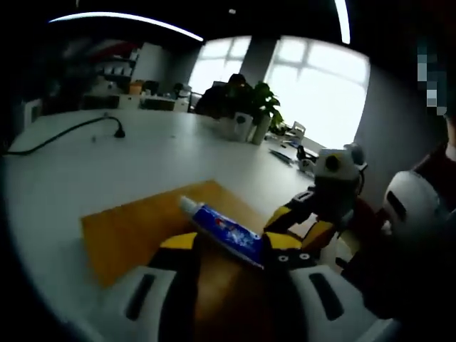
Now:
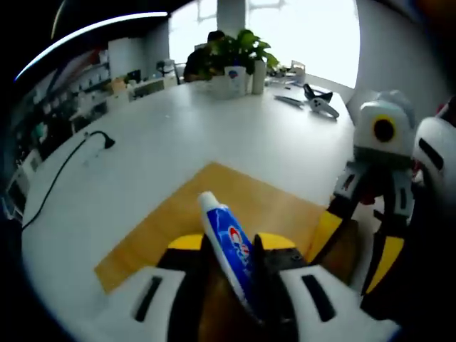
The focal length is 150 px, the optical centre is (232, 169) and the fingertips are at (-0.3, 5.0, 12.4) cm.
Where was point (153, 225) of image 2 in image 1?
[151, 206]
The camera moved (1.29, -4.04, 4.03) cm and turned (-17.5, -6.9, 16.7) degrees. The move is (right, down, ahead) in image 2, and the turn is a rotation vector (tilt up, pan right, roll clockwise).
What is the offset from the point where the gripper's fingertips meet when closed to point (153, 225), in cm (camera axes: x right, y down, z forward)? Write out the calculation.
Same point in image 1: (151, 206)
Lens distortion: large, but it has little effect on this depth
With the camera's turn undone = (151, 206) rotated by (17.5, 6.9, -16.7) degrees = (182, 176)
Disparity in y = 176 − 225 = -49 px
Pixels from centre = 176 − 169 = 7 px
Depth = (focal length × move down − pixels from centre × move ahead) ÷ disparity = (150 × (-4.04) − 7 × 4.03) ÷ (-49) = (-606 − 28.21) ÷ (-49) = -634.21 ÷ (-49) = 12.9 cm
Right of the camera ≈ -8.0 cm
Down from the camera ≈ 5.7 cm
Offset = (right, down, depth) − fingertips = (-8.0, 5.7, 12.9) − (-0.3, 5.0, 12.4) = (-7.7, 0.7, 0.5) cm
Between the fingers? no
